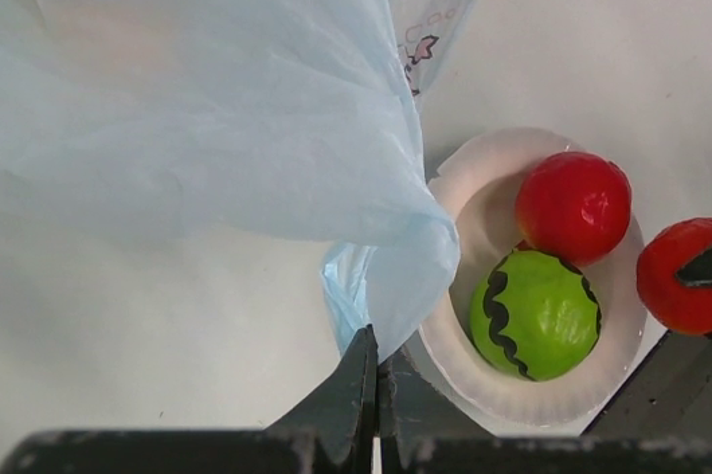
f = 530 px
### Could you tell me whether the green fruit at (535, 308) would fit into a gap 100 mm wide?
Yes.

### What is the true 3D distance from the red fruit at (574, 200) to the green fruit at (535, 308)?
About 75 mm.

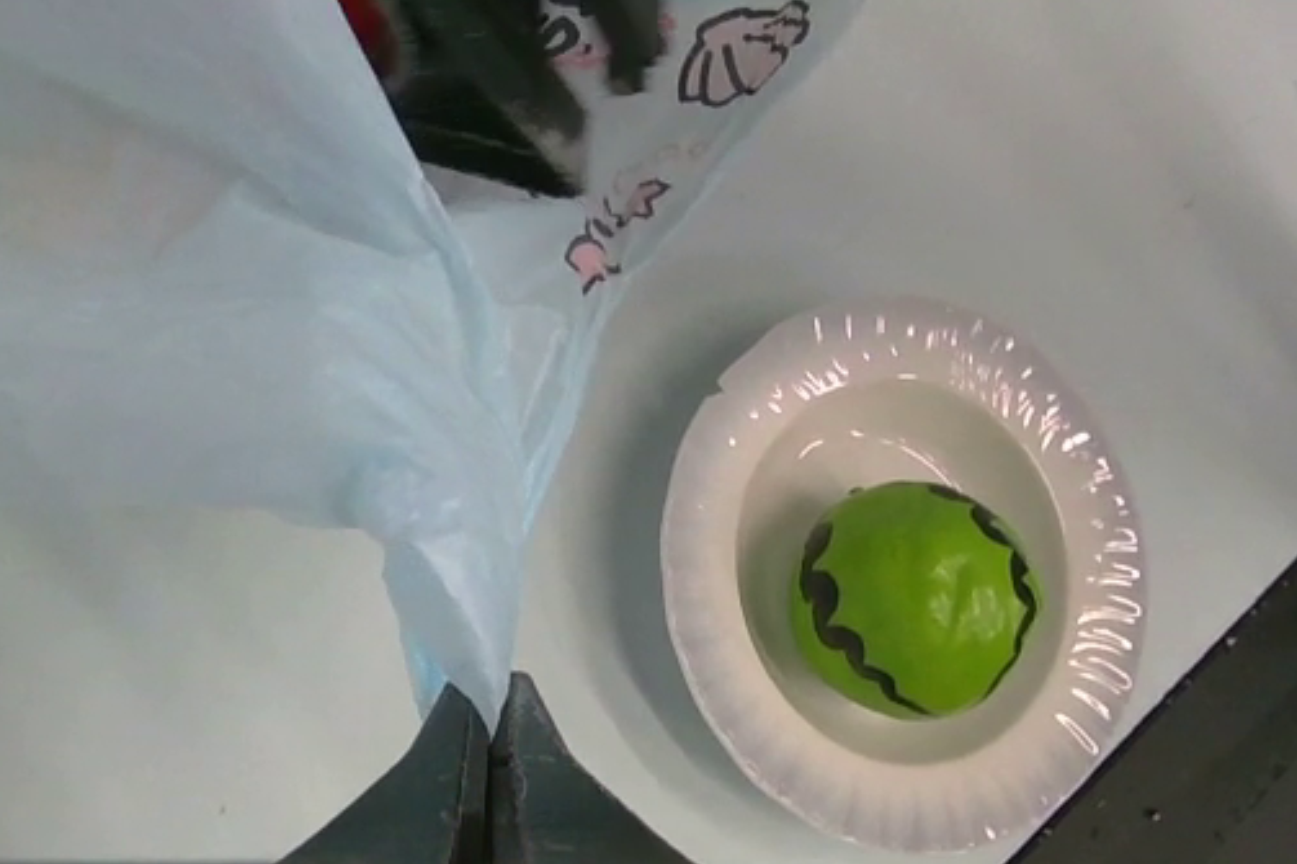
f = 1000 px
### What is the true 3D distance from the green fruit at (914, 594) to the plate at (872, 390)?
About 106 mm.

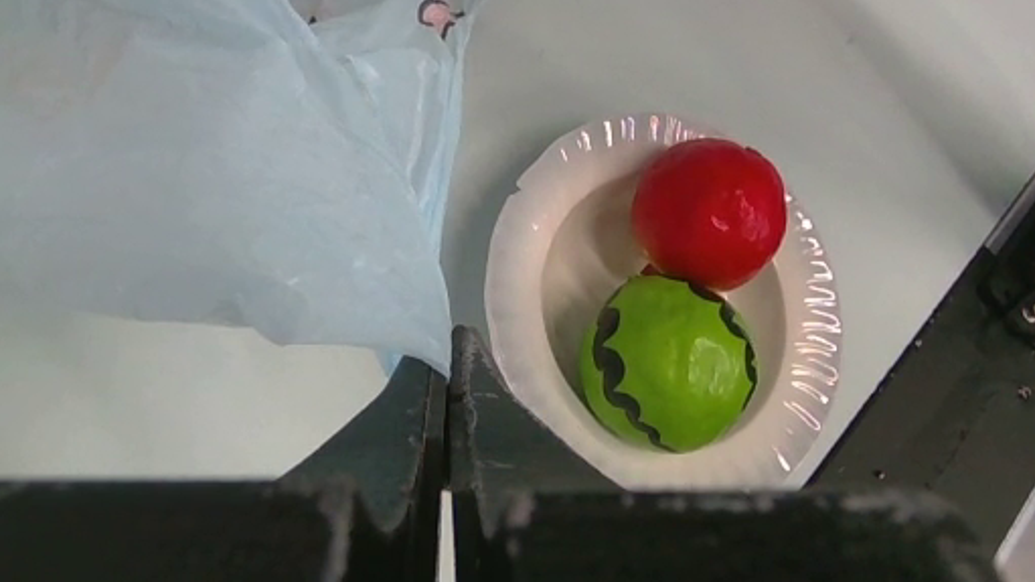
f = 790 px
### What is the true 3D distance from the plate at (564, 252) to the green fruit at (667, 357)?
About 89 mm.

